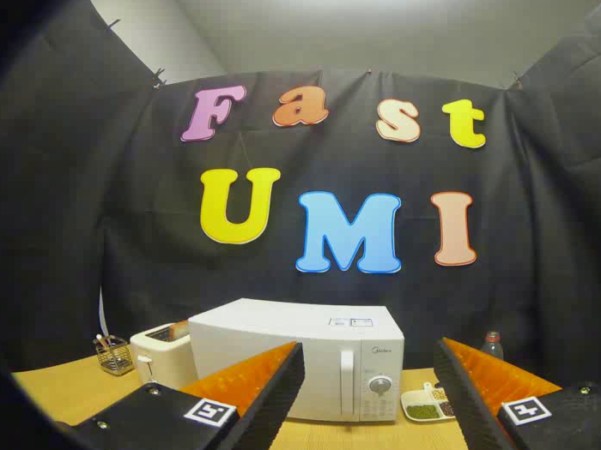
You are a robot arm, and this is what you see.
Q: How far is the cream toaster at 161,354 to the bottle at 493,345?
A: Around 65.9 cm.
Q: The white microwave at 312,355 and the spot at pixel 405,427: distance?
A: 26.0 cm
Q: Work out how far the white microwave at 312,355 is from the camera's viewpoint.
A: Close to 41.5 cm.
